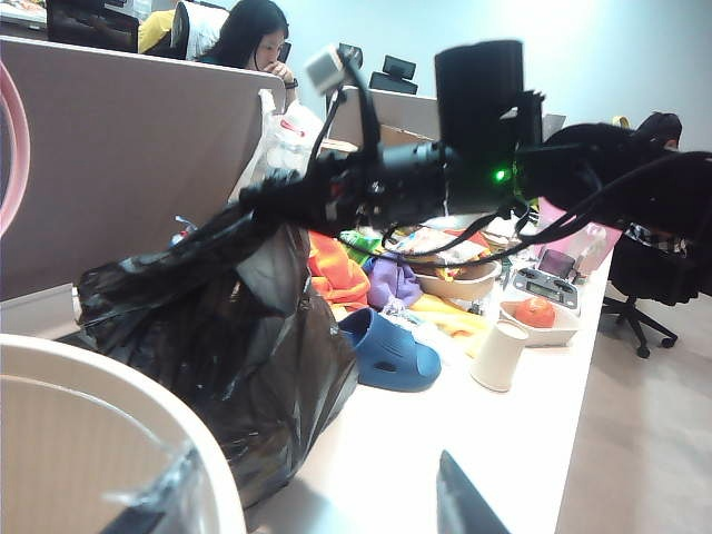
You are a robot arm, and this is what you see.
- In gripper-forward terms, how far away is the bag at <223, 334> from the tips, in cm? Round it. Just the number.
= 28
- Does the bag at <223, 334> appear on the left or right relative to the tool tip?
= left
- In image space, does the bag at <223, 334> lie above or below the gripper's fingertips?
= above
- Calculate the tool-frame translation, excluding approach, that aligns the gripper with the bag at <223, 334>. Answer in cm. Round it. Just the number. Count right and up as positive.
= [-11, -17]
